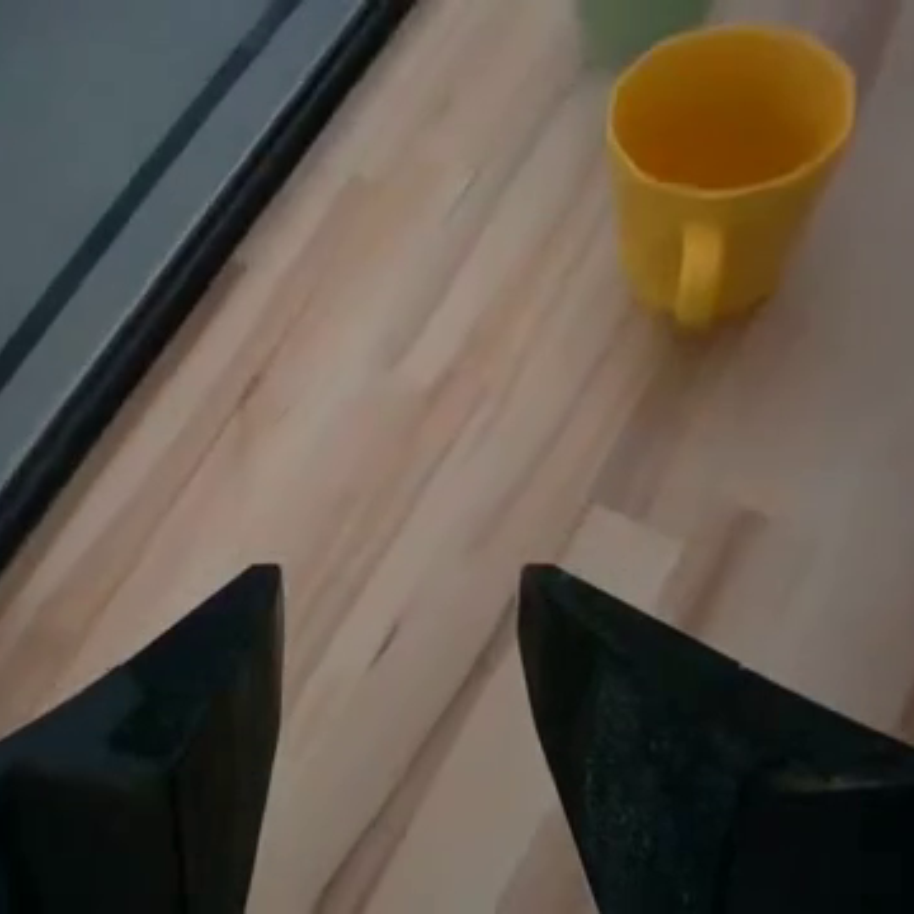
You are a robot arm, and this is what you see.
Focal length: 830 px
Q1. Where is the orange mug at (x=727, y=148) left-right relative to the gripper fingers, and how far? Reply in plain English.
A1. To line the gripper up with the orange mug at (x=727, y=148), it needs to move 16.1 cm right.

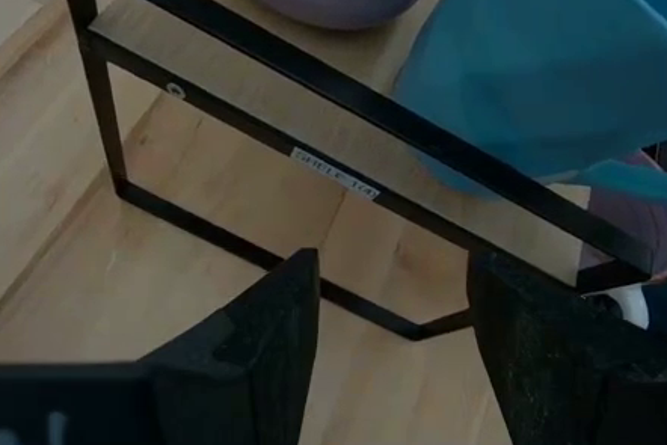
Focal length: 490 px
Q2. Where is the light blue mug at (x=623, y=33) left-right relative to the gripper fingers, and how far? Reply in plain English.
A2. To line the gripper up with the light blue mug at (x=623, y=33), it needs to move 4.5 cm right.

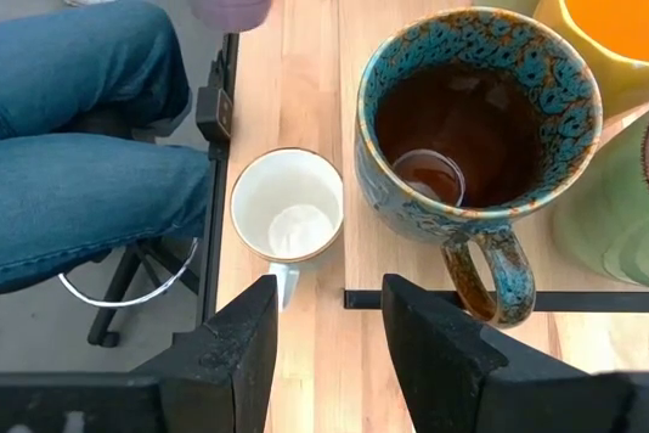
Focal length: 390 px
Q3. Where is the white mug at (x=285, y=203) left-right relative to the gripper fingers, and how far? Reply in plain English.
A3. To line the gripper up with the white mug at (x=285, y=203), it needs to move 2.1 cm left.

